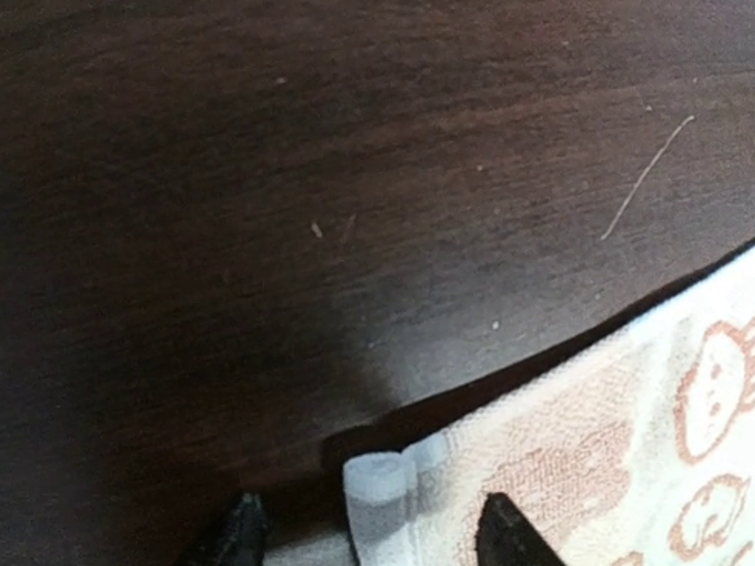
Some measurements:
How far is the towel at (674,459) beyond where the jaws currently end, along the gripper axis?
3.6 centimeters

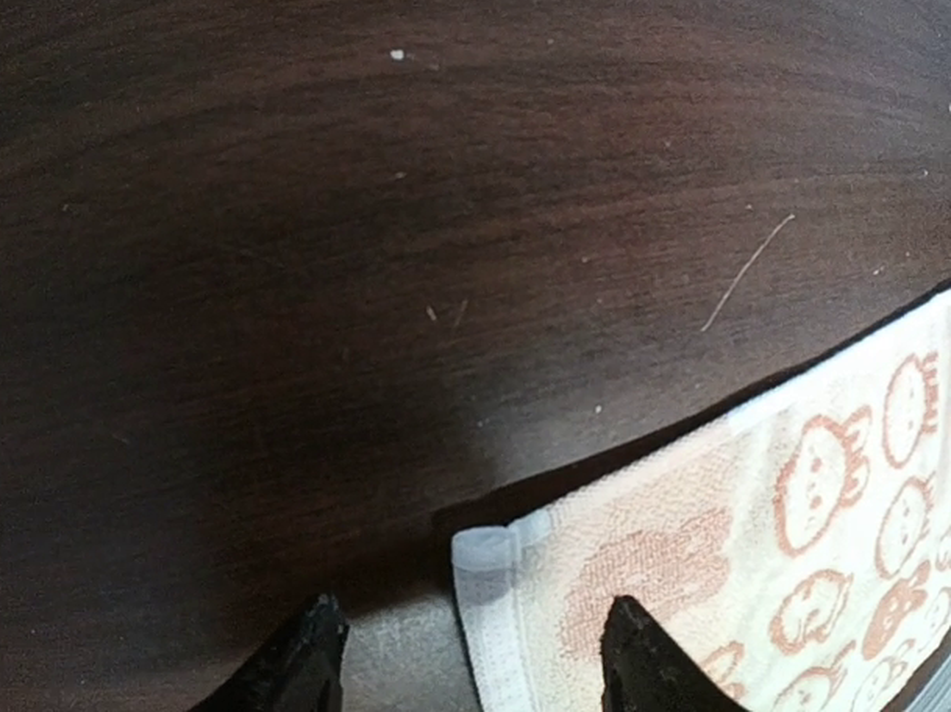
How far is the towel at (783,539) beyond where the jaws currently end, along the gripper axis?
4.6 centimeters

